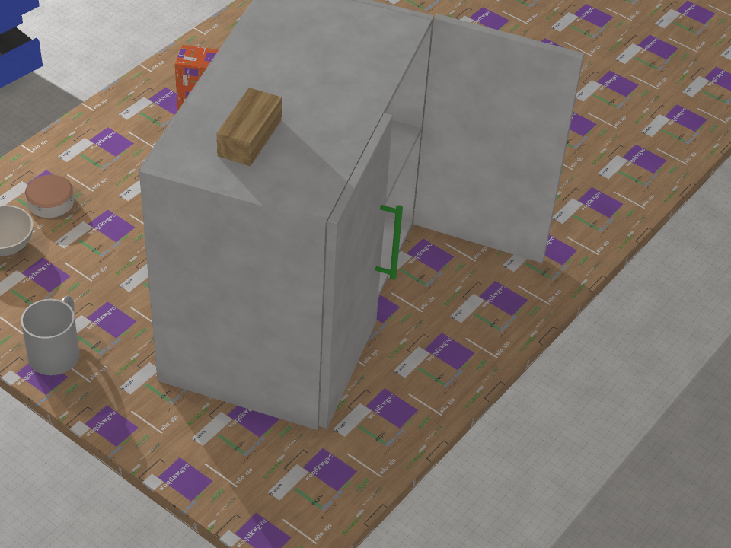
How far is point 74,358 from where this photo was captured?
2443 millimetres

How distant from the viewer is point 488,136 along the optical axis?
2.50 m

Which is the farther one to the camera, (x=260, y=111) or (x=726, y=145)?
(x=726, y=145)

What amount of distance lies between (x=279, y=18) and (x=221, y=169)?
0.36 m

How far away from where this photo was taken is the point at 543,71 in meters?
2.37

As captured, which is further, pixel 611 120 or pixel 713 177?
pixel 713 177

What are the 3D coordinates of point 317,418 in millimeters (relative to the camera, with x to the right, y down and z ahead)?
(-76, 229, 2366)

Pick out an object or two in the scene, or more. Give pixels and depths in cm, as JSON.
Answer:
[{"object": "mug", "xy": [51, 336], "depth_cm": 249.0}]

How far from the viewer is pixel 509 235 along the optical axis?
264.5 cm

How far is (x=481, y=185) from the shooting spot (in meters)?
2.59

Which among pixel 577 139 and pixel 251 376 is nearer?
pixel 251 376

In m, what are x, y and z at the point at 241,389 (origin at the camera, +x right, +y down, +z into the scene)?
(-0.198, 0.184, 2.379)

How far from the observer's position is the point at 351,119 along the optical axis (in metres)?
2.20

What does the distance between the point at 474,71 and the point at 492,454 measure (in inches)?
40.12

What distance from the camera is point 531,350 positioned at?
2.52 m

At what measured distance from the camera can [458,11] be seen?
124.56 inches

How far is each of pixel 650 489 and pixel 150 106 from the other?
4.241 feet

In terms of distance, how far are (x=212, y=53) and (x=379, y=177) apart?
604 mm
